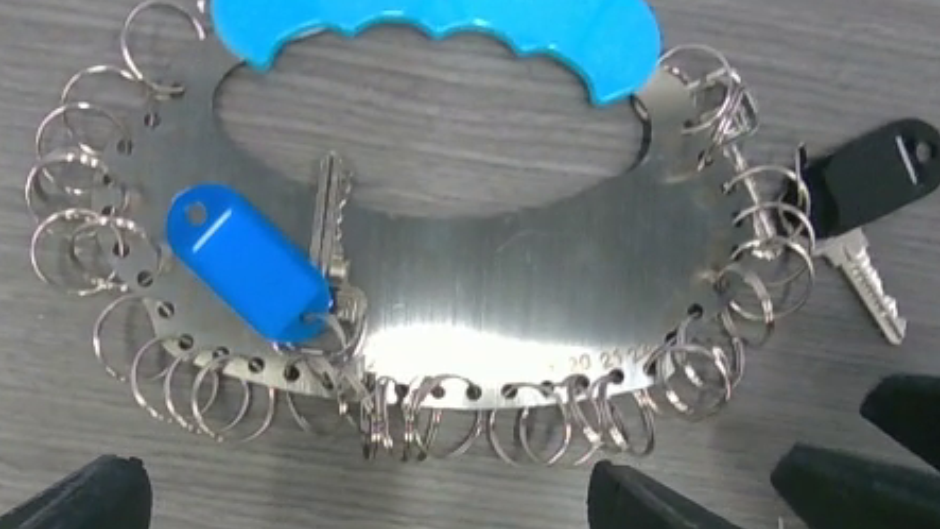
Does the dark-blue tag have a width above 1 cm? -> Yes
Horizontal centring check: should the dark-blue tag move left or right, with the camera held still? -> Right
